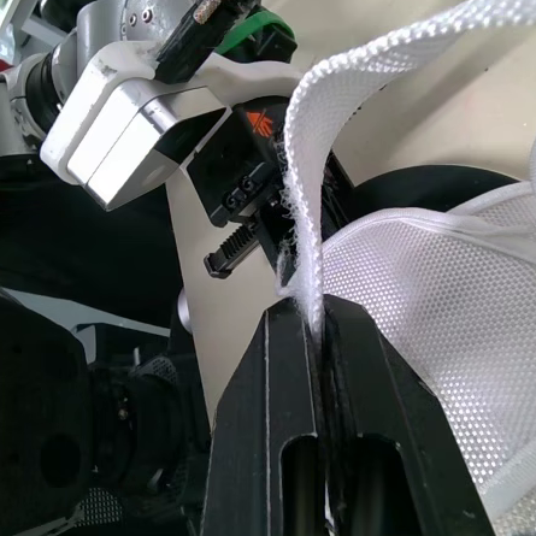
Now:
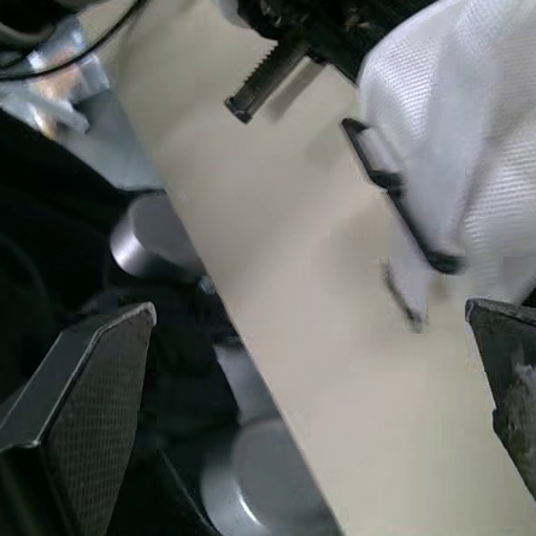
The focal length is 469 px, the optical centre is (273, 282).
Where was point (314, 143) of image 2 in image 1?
hidden
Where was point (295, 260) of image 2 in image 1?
hidden
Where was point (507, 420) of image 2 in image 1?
on the gripper
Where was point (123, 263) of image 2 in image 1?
[185, 320]
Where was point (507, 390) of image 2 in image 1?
on the gripper
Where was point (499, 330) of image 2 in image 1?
on the gripper
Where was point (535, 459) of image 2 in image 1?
on the gripper
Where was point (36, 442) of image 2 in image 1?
on the gripper
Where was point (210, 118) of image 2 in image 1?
hidden
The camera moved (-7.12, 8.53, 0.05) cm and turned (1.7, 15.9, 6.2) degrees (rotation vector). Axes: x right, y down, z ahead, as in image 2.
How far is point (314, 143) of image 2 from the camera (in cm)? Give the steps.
Same point in image 1: hidden, so can't triangulate
Depth ~ 24.5 cm
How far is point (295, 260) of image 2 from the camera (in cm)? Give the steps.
Same point in image 1: hidden, so can't triangulate
Depth ~ 23.7 cm
